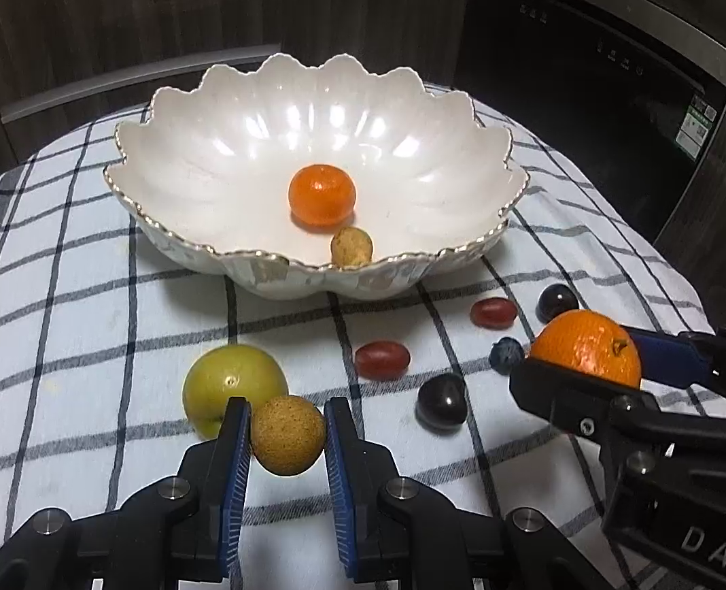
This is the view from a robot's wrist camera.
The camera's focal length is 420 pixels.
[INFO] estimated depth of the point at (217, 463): 3.2 in
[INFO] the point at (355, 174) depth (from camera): 13.0 in
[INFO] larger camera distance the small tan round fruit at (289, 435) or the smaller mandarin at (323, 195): the smaller mandarin
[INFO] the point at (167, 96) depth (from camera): 11.2 in
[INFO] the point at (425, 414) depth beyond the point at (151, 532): 5.6 in
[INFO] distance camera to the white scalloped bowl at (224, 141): 12.8 in
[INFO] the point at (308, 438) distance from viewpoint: 4.2 in
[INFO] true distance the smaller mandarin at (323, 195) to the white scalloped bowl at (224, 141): 5.2 in
